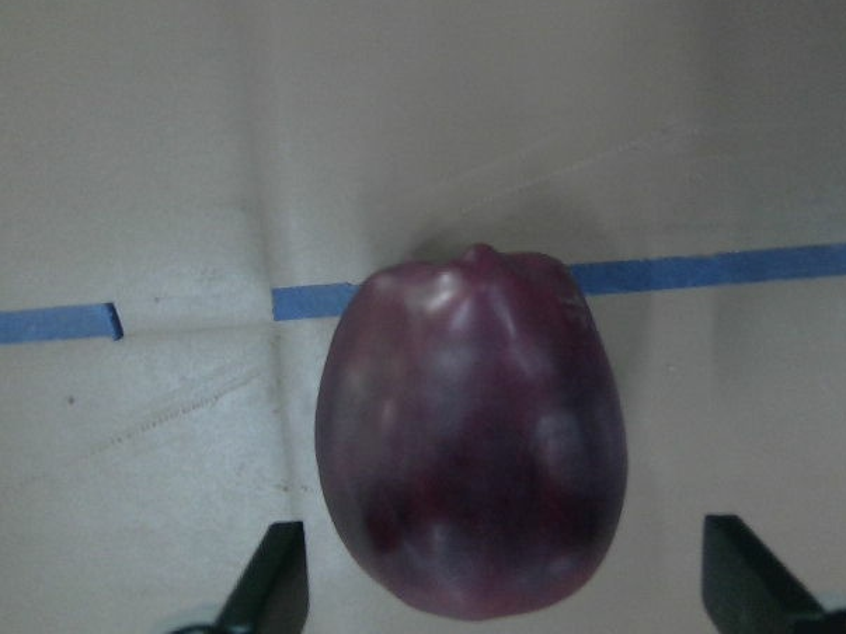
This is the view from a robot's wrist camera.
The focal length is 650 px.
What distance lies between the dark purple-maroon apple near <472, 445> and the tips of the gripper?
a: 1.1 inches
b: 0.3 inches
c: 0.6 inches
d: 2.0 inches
a: 1.1 inches
